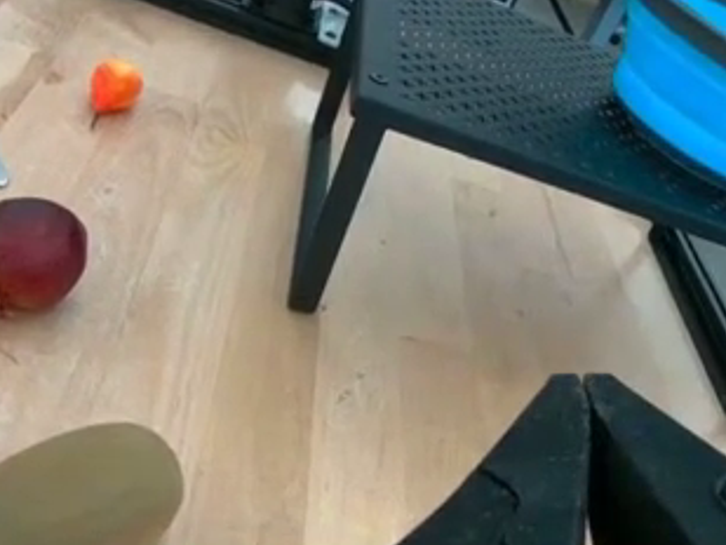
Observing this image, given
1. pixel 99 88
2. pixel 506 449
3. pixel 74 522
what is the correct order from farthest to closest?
1. pixel 99 88
2. pixel 74 522
3. pixel 506 449

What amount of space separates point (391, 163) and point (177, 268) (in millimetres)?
216

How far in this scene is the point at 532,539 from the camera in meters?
0.059

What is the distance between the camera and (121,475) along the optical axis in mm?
280

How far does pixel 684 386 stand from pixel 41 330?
15.29 inches

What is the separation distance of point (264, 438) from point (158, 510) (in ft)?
0.278

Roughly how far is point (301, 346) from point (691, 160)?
0.786 ft

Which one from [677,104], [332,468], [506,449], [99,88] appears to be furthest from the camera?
[99,88]

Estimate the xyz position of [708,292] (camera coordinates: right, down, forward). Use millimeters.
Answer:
(273, 16, 564)

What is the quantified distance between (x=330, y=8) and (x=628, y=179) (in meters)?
0.362

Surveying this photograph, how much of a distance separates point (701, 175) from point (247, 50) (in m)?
0.384

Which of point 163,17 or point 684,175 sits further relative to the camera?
point 163,17

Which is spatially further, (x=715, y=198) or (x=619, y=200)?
(x=715, y=198)

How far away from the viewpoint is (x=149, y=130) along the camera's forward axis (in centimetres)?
51.1

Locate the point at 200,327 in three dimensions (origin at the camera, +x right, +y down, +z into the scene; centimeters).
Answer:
(-7.8, 2.8, 40.0)

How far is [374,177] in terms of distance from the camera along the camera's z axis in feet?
1.848

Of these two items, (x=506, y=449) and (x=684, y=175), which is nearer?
(x=506, y=449)

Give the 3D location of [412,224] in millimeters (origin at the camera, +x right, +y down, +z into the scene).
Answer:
(36, -34, 533)

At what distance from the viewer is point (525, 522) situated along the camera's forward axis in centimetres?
6.2

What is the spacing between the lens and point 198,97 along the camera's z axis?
55.9 centimetres

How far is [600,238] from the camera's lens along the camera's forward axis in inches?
24.11

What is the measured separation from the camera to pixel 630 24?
417 mm

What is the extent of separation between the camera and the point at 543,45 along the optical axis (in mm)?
491
